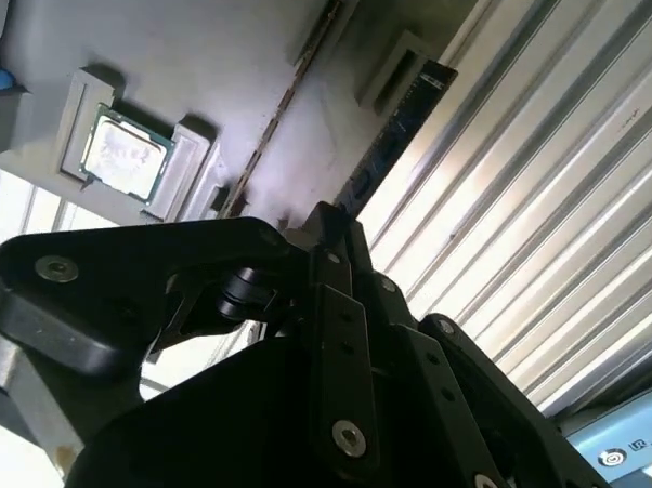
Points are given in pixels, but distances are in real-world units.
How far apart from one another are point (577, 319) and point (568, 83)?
0.146 meters

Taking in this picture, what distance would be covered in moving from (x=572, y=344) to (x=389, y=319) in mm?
232

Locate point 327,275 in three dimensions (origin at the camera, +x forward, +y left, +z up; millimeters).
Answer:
(107, 0, -8)

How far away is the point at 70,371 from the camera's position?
6.5cm

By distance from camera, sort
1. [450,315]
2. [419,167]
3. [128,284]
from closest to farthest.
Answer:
[128,284]
[419,167]
[450,315]

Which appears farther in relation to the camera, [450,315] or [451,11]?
[450,315]

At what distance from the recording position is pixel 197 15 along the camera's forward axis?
182mm

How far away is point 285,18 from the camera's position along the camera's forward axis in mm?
182

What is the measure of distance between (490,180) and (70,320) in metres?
0.209

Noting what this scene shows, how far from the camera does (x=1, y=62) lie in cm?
19.0

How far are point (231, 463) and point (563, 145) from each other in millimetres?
221

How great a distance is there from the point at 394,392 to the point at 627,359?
27.7 centimetres

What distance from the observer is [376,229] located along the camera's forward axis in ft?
0.786

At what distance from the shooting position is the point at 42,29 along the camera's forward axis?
0.604 feet

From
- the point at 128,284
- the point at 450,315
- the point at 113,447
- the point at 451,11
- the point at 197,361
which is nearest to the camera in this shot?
the point at 113,447

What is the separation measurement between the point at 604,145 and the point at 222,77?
0.626 feet

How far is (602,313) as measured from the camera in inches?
10.47

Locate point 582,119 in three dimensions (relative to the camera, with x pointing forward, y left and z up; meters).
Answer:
(0.210, -0.125, 0.061)

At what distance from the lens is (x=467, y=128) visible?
21.3 centimetres

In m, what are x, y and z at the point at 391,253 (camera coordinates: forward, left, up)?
(0.247, -0.038, -0.006)

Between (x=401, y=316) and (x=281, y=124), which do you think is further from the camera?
(x=281, y=124)

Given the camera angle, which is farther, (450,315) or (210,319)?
(450,315)

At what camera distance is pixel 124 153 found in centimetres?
19.9
